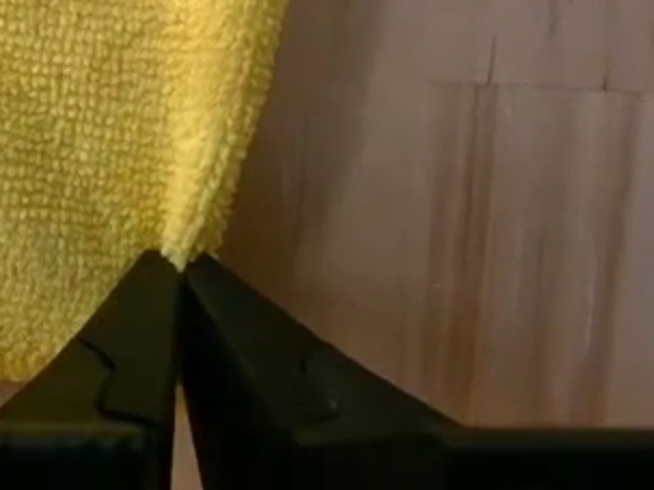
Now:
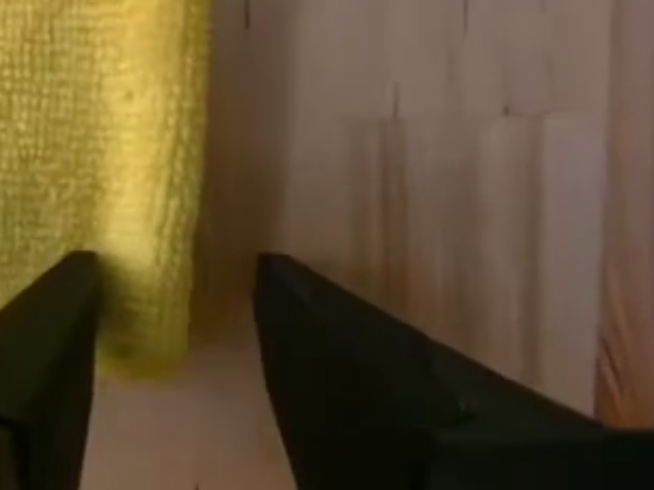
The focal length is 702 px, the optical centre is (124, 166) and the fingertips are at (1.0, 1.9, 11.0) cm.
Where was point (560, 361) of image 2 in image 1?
[630, 349]
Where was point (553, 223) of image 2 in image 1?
[640, 205]
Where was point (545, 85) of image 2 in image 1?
[648, 60]
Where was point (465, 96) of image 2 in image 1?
[563, 66]
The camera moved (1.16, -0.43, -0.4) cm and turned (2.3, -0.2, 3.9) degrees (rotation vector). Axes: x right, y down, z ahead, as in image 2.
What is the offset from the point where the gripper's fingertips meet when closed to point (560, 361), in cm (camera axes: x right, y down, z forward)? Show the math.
In image 1: (630, 349)
Lens distortion: small
With the camera's turn undone = (630, 349) rotated by (-2.3, 0.2, -3.9) degrees = (651, 344)
Parallax in x = 651 - 560 = 91 px
Pixels from centre = 651 - 124 = 527 px
Depth = (focal length × move right - pixels from centre × move ahead) / parallax = (702 × 1.16 - 527 × (-0.4)) / 91 = (814.32 - (-210.8)) / 91 = 1025.12 / 91 = 11.3 cm
Right of the camera = (x - centre x) × depth / focal length = (560 - 124) × 11.3 / 702 = 7.0 cm
Down from the camera = (y - centre y) × depth / focal length = (361 - 166) × 11.3 / 702 = 3.1 cm
Offset = (right, down, depth) - fingertips = (7.0, 3.1, 11.3) - (1.0, 1.9, 11.0) = (6.0, 1.2, 0.3) cm
Between the fingers? no
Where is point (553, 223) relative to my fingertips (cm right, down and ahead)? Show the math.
In image 1: (640, 205)
Lens distortion: small
With the camera's turn undone = (640, 205) rotated by (-2.3, 0.2, -3.9) degrees = (647, 198)
Parallax in x = 647 - 553 = 94 px
Pixels from centre = 647 - 124 = 523 px
Depth = (focal length × move right - pixels from centre × move ahead) / parallax = (702 × 1.16 - 523 × (-0.4)) / 94 = (814.32 - (-209.2)) / 94 = 1023.52 / 94 = 10.9 cm
Right of the camera = (x - centre x) × depth / focal length = (553 - 124) × 10.9 / 702 = 6.7 cm
Down from the camera = (y - centre y) × depth / focal length = (223 - 166) × 10.9 / 702 = 0.9 cm
Offset = (right, down, depth) - fingertips = (6.7, 0.9, 10.9) - (1.0, 1.9, 11.0) = (5.7, -1.0, -0.1) cm
Between the fingers? no
